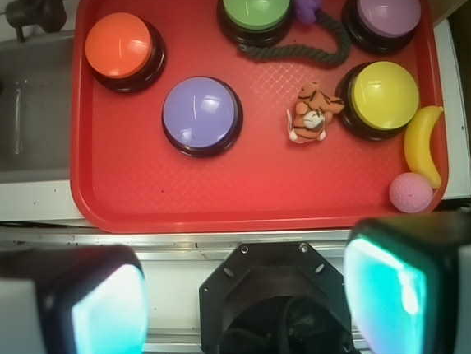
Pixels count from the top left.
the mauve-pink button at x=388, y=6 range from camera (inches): 10.9
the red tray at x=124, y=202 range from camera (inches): 11.2
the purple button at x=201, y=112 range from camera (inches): 10.3
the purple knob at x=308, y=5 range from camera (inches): 11.1
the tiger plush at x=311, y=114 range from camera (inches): 10.3
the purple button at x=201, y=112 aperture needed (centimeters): 7.9
